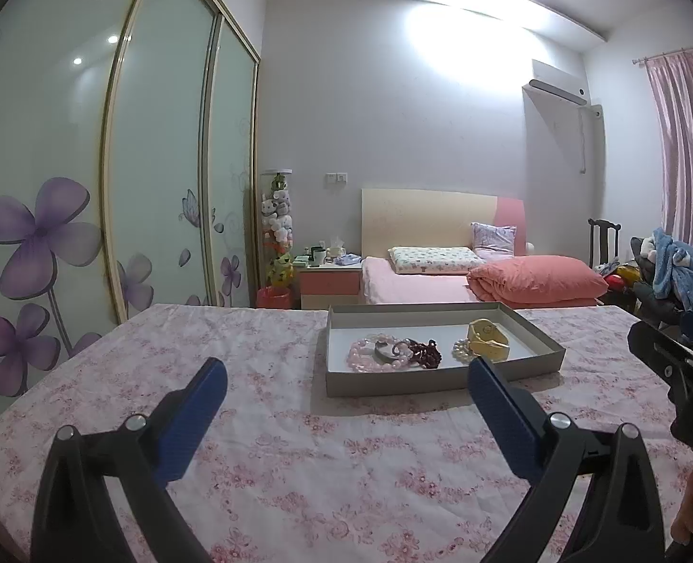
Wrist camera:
The segment joining the shallow grey tray @ x=425, y=384 and the pink bed @ x=445, y=283 has a length of 1.5 m.
A straight line from the yellow watch @ x=488, y=339 to pixel x=348, y=281 would be 1.7 m long.
The distance from the camera to the floral tablecloth @ x=330, y=451 is 0.2 m.
The segment joining pixel x=457, y=132 and the floral tablecloth @ x=330, y=451 has a length of 2.6 m.
The camera sees the yellow watch @ x=488, y=339 at a depth of 0.4 m.
From the look of it, the pink bed @ x=445, y=283 is 1.7 m from the camera.
